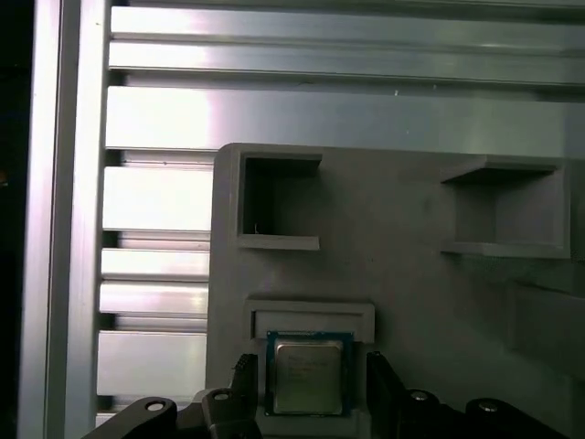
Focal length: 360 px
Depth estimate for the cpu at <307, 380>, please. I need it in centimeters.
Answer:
15.5
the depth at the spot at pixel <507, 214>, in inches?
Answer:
6.3
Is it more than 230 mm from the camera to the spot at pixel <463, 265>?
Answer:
No.
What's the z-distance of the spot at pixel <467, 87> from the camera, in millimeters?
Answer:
180
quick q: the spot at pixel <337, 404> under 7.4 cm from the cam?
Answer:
No.
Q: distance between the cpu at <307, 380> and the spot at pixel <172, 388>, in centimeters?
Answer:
6.8
